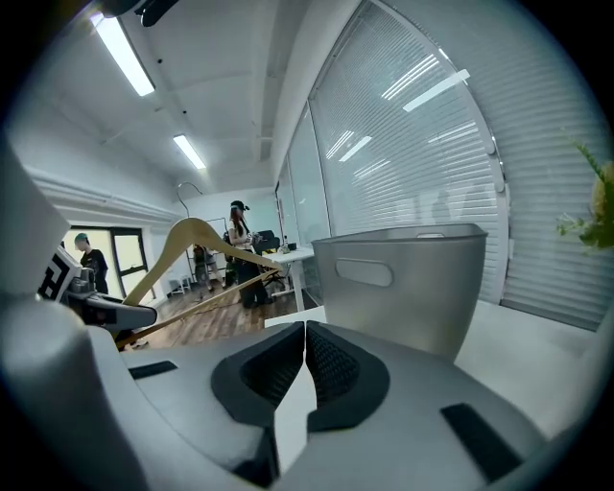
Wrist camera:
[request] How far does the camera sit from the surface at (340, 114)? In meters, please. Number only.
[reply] 0.78
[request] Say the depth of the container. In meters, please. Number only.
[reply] 0.12
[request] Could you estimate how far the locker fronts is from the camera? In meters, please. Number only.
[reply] no locker fronts in view
